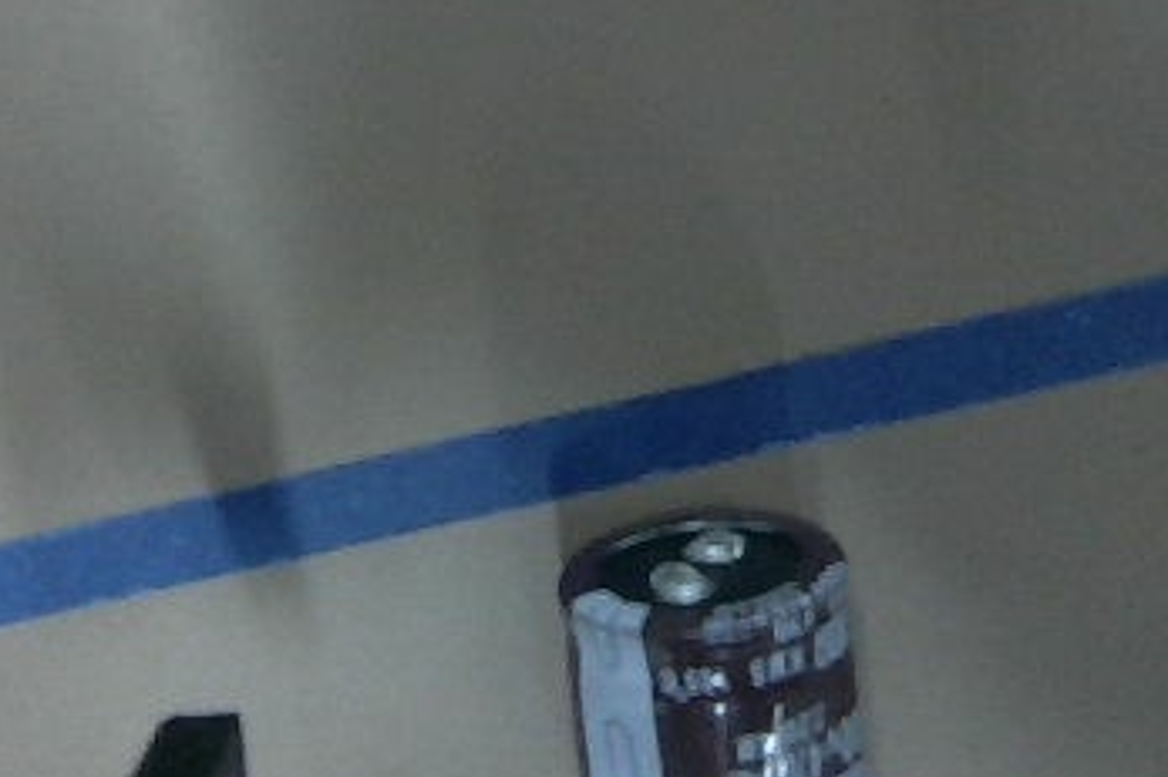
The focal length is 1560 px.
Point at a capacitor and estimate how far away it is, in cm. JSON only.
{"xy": [725, 758], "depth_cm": 15.2}
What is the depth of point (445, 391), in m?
0.176
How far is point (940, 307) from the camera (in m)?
0.172
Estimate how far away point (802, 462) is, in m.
0.176
